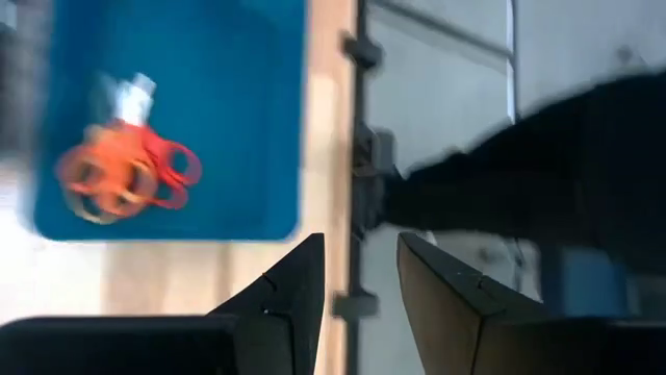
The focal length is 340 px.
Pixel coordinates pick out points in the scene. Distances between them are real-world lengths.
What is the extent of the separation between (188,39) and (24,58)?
12.8 centimetres

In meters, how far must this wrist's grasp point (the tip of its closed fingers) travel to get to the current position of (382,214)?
0.28

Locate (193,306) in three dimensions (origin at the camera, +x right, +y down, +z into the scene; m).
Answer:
(-0.130, 0.106, 0.307)

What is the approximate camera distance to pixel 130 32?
0.997 feet

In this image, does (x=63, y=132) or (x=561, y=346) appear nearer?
(x=561, y=346)

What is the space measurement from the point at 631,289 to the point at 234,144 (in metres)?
1.45

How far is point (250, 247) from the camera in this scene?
33.6 cm

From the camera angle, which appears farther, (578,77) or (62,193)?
(578,77)

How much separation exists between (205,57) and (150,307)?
24.0 centimetres

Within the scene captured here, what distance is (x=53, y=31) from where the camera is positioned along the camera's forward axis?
22.9 centimetres

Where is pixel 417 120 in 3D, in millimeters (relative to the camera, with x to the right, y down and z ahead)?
(381, -324, 1551)

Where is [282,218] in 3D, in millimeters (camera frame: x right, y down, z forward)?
(-51, 26, 325)

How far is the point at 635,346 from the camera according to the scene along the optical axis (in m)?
0.04

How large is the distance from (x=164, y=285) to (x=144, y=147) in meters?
0.12

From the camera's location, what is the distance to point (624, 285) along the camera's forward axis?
3.795 feet

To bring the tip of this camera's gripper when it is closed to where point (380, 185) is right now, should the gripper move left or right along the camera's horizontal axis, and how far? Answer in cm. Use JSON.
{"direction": "right", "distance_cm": 4.0}

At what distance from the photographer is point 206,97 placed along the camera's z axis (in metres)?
0.33

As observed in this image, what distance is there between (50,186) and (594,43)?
307.9cm

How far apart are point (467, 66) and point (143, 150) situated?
1798 millimetres

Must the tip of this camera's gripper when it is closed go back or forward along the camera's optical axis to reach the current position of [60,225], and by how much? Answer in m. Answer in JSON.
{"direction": "forward", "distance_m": 0.125}

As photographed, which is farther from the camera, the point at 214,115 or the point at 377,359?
the point at 377,359

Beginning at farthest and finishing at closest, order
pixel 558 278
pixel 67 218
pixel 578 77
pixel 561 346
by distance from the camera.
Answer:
pixel 578 77
pixel 558 278
pixel 67 218
pixel 561 346

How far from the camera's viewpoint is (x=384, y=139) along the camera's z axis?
36.2cm

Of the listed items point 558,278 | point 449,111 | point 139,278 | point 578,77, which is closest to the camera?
point 139,278

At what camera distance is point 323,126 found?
388 millimetres

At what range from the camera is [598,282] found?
1.09m

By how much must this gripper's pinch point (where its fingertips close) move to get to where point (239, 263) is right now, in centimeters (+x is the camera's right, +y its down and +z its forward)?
(-10.3, 5.2, 22.1)
